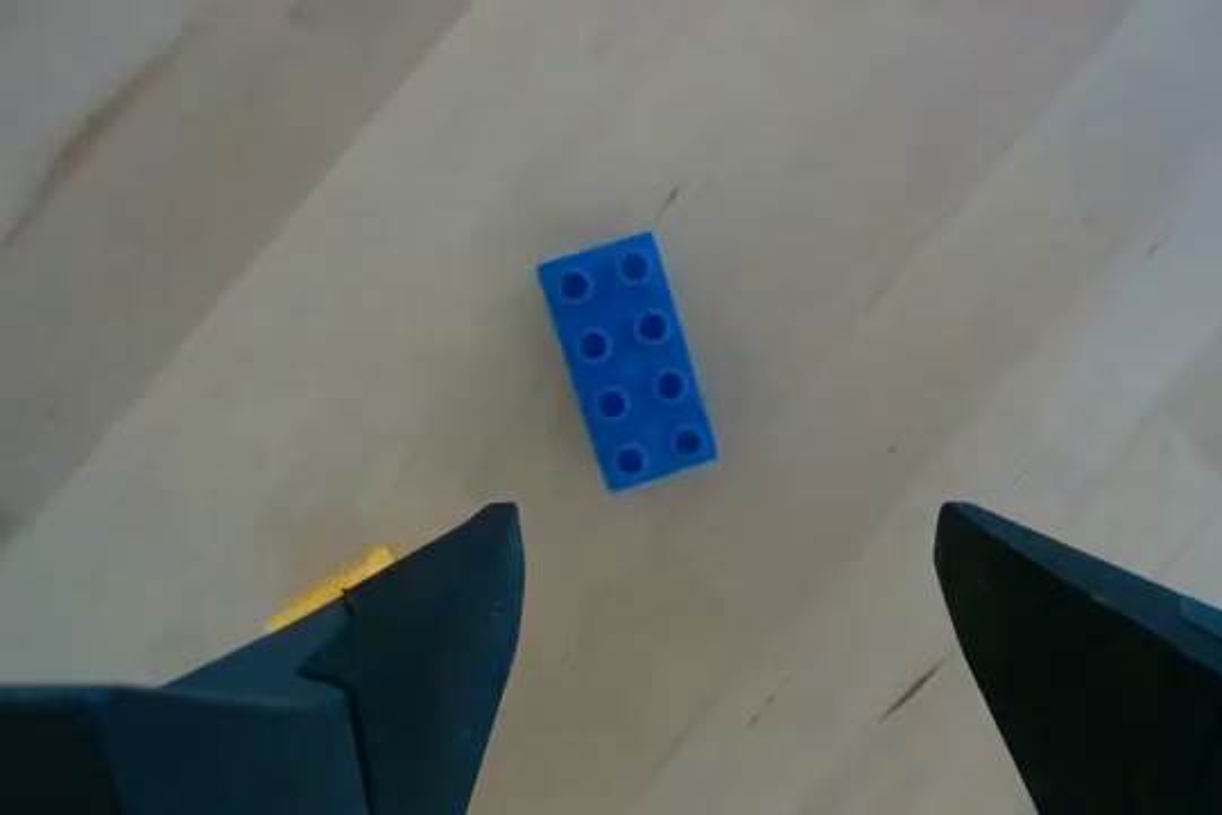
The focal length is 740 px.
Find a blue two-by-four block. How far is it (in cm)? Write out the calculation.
Location: (630, 361)
Edges: (594, 248), (661, 476)
Span in pixels = sqrt((661 - 594)^2 + (476 - 248)^2) = 238 px
True span: about 6.3 cm
Distance from the camera = focal length * true span / span in pixels = 740 * 6.3 / 238 = 19.6 cm
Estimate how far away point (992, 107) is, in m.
0.223
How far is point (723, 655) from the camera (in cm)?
23.5
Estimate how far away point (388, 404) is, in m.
0.210
